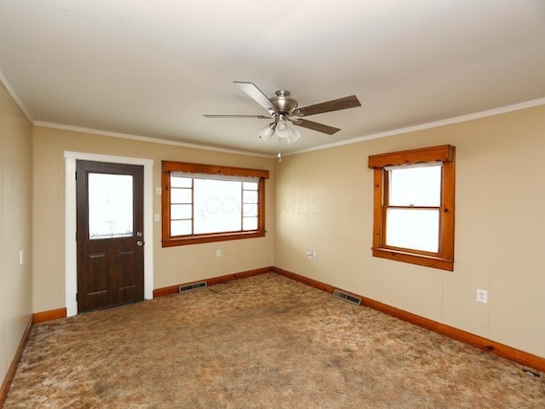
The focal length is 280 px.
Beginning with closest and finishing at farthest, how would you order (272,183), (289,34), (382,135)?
(289,34) → (382,135) → (272,183)

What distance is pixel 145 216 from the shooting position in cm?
407

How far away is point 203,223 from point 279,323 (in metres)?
2.24

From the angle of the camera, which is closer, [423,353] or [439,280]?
[423,353]

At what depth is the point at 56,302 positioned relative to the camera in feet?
11.1

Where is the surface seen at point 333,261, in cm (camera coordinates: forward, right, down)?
(450, 98, 91)

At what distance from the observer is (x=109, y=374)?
2317 mm

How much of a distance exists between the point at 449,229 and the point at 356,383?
6.49 feet

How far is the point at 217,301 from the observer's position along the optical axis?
4.06m

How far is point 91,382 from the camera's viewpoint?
7.27 ft

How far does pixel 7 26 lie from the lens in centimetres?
145

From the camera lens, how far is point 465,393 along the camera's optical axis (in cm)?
223

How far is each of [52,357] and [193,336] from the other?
129cm

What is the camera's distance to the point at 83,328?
3136 millimetres

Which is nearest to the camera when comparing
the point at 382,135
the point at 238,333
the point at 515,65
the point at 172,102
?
the point at 515,65

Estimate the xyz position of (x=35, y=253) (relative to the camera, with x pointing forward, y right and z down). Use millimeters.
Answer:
(3257, -2876, 593)

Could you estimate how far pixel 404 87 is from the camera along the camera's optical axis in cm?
232

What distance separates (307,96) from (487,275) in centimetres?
260

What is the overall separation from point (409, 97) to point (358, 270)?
253 cm

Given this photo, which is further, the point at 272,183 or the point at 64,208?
the point at 272,183

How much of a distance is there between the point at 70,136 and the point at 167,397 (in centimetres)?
326

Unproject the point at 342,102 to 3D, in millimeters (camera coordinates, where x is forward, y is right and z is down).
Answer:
(1911, 477, -696)

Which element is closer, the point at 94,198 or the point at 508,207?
the point at 508,207
